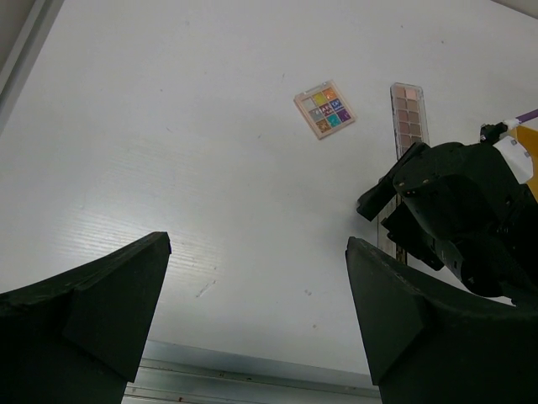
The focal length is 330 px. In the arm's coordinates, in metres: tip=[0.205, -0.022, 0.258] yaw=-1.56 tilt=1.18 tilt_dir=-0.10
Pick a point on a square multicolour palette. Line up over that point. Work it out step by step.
Square multicolour palette: at (324, 108)
Spot straight below the gripper: (210, 277)
Error right in the picture ~ 0.149 m
Error up in the picture ~ 0.241 m
Picture right, in the arm's axes = (cos(yaw), sin(yaw)) = (cos(-1.56), sin(-1.56)) = (0.011, -1.000)
Picture up, in the arm's axes = (-sin(yaw), cos(yaw)) = (1.000, 0.011)
Move = error right * picture right + error up * picture up = 0.149 * (0.011, -1.000) + 0.241 * (1.000, 0.011) = (0.243, -0.146) m
Goal = tip + move = (0.205, -0.022) + (0.243, -0.146) = (0.448, -0.168) m
Length of the move = sqrt(0.243**2 + (-0.146)**2) = 0.283 m
Lined up before the move (within 0.02 m)? 0.283 >= 0.02, so no
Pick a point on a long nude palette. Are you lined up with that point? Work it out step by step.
Long nude palette: at (408, 118)
Spot straight below the gripper: (210, 277)
Error right in the picture ~ 0.289 m
Error up in the picture ~ 0.246 m
Picture right, in the arm's axes = (cos(yaw), sin(yaw)) = (cos(-1.56), sin(-1.56)) = (0.011, -1.000)
Picture up, in the arm's axes = (-sin(yaw), cos(yaw)) = (1.000, 0.011)
Move = error right * picture right + error up * picture up = 0.289 * (0.011, -1.000) + 0.246 * (1.000, 0.011) = (0.249, -0.286) m
Goal = tip + move = (0.205, -0.022) + (0.249, -0.286) = (0.454, -0.308) m
Length of the move = sqrt(0.249**2 + (-0.286)**2) = 0.379 m
Lined up (within 0.02 m)? 0.379 >= 0.02, so no
